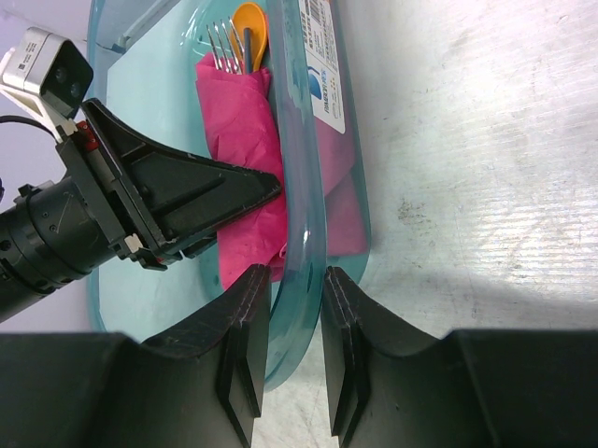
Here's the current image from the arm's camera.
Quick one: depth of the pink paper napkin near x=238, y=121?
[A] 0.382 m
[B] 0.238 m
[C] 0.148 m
[B]
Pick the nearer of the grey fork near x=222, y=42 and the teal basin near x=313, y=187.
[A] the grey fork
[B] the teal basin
[B]
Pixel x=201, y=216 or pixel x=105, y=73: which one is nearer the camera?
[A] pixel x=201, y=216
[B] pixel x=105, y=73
[A]
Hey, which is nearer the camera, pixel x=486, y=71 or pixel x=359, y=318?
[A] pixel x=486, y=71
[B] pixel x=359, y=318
[B]
